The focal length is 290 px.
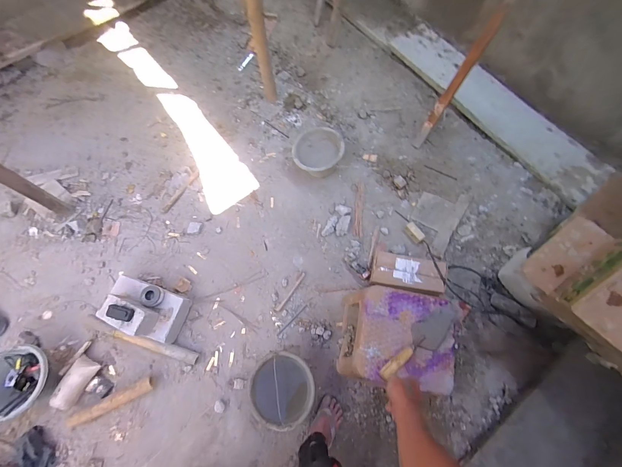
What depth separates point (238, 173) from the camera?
1578 mm

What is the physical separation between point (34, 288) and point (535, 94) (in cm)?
259.8

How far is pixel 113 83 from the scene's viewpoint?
174.2 cm

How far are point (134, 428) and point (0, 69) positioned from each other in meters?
2.078

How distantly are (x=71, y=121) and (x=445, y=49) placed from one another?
7.228 feet

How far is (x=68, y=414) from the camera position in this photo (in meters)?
1.163

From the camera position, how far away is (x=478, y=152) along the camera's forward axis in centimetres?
153.0

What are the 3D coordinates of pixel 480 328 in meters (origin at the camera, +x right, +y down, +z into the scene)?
(0.694, 0.387, 1.204)

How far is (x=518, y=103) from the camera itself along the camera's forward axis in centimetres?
152.1

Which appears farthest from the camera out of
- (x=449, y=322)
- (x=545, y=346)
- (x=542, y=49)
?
(x=542, y=49)

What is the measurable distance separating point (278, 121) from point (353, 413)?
1487 millimetres

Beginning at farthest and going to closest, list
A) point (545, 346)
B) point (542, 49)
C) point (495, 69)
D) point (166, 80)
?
point (166, 80)
point (495, 69)
point (542, 49)
point (545, 346)

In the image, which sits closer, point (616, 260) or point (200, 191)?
point (616, 260)

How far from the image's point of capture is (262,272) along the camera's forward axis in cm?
139.2

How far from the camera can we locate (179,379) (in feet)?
4.041

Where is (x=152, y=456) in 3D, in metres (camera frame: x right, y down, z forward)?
(-0.612, 0.860, 1.136)

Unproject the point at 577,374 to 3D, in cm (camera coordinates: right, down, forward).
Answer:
(89.9, 47.6, 99.3)

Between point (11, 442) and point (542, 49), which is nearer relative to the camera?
point (11, 442)

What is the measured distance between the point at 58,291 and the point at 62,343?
0.785 feet

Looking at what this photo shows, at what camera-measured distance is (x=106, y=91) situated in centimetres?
172.7

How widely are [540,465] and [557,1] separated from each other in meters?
1.854

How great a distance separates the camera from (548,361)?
1.038m

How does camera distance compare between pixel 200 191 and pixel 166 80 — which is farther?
pixel 166 80
